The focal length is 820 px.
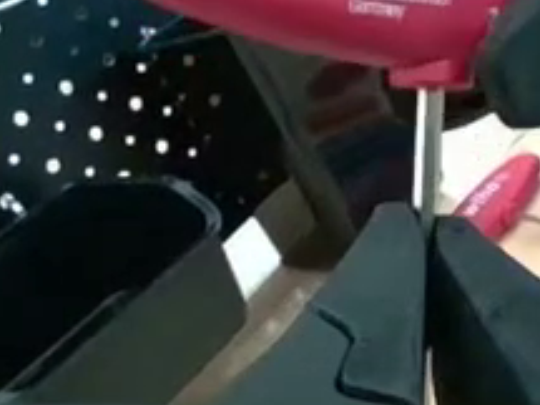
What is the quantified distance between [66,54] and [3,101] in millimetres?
37

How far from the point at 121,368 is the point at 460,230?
0.195 meters

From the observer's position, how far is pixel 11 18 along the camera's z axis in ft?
1.204

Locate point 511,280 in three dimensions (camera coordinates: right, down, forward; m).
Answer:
(0.025, 0.008, 0.082)

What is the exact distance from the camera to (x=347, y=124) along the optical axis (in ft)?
1.236

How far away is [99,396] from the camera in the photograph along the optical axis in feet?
0.886

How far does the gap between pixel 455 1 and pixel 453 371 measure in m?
0.047

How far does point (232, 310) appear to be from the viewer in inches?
11.79

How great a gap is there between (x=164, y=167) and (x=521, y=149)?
18.5 cm

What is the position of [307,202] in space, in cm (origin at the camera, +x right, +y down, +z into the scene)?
(1.9, -0.1, 38.7)

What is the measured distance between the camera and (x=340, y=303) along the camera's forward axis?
0.078 metres

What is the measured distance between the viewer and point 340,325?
0.074 meters

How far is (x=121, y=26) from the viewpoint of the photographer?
400mm

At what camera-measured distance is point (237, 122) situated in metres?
0.442

